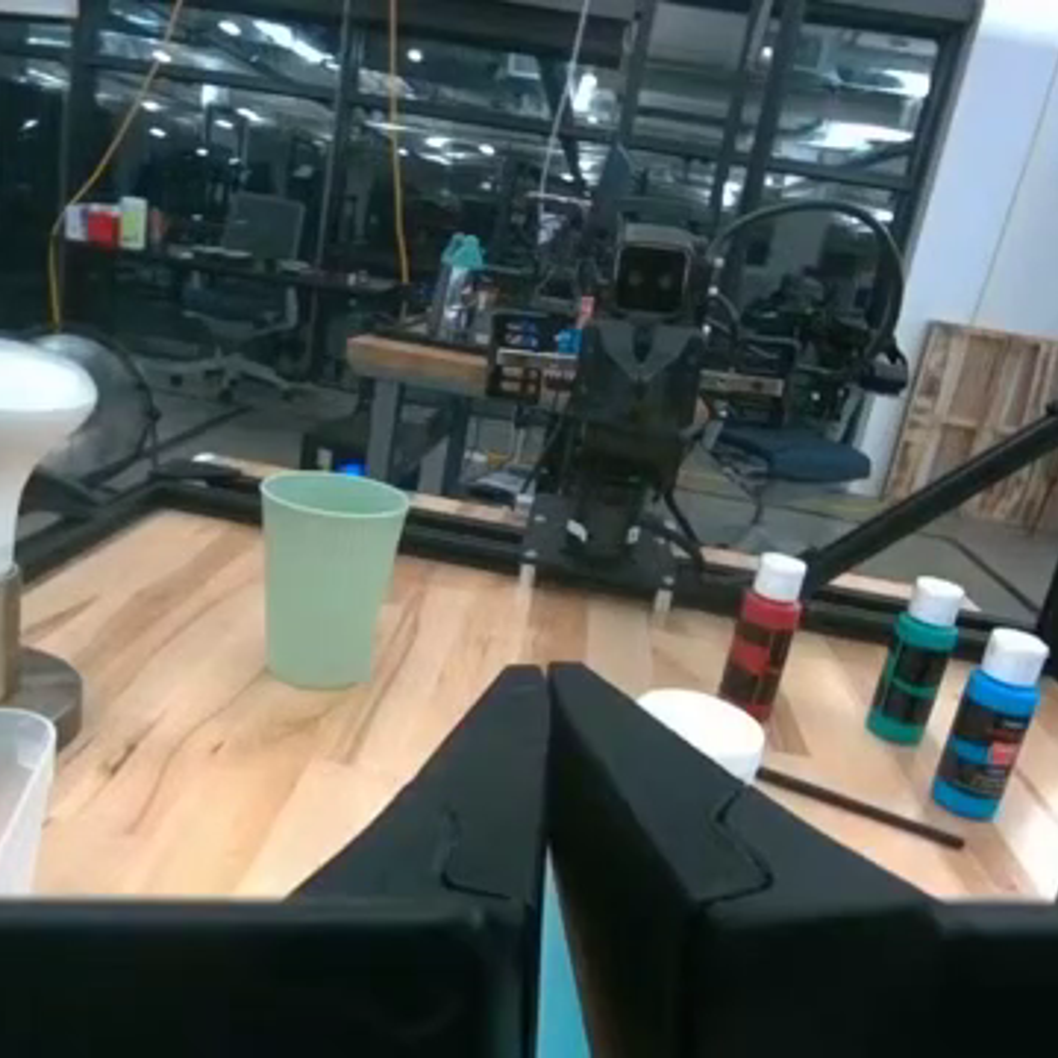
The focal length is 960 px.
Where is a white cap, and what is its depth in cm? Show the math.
Location: (709, 721)
Endpoints: (665, 691), (761, 759)
Span in the image = √((761 − 665)² + (759 − 691)²) = 118 px
Real span ≈ 2.5 cm
Distance = focal length × real span / span in the image = 960 × 2.5 / 118 = 20.3 cm
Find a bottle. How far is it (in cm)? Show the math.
Location: (997, 709)
Endpoints: (958, 811), (1025, 632)
Span in the image = √((1025 − 958)² + (811 − 632)²) = 191 px
Real span ≈ 10.2 cm
Distance = focal length × real span / span in the image = 960 × 10.2 / 191 = 51.3 cm
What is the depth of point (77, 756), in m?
0.43
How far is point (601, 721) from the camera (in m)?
0.09
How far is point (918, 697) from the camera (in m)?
0.57
